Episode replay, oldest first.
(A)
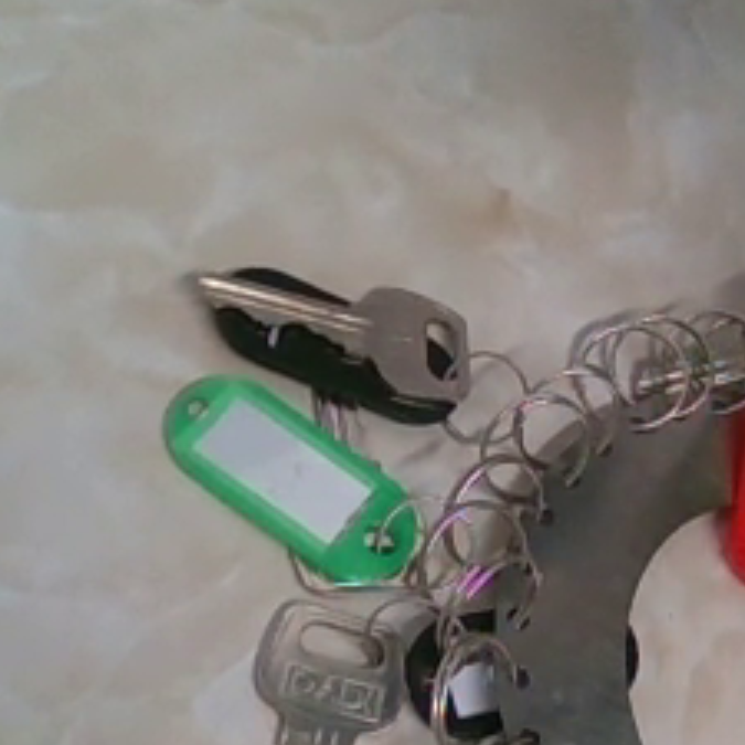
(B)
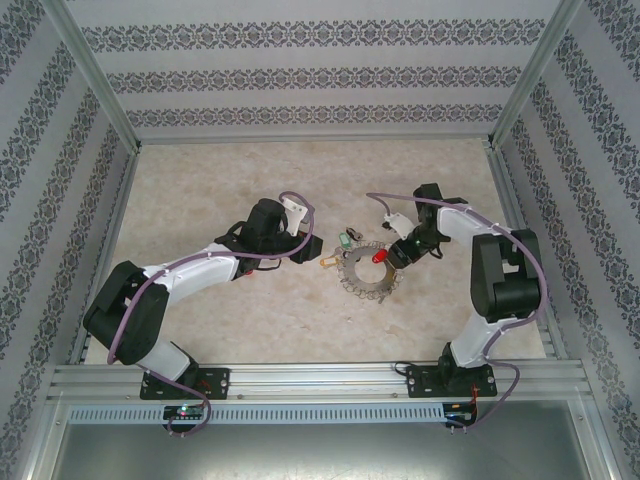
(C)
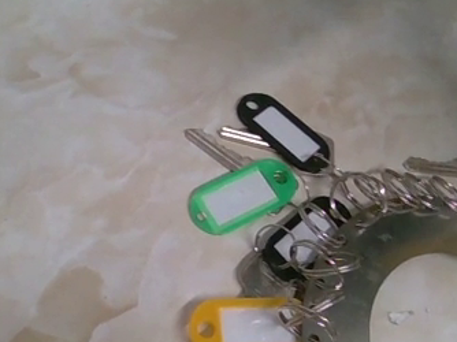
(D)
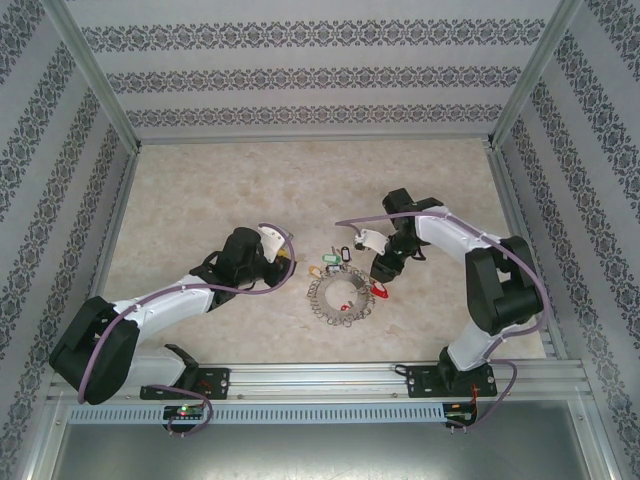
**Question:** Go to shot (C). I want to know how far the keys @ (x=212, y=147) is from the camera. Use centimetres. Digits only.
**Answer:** 23.4

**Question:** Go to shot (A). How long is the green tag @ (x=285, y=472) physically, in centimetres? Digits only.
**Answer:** 5.0

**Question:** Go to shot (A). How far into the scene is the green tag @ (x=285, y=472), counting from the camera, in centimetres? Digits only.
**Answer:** 23.0

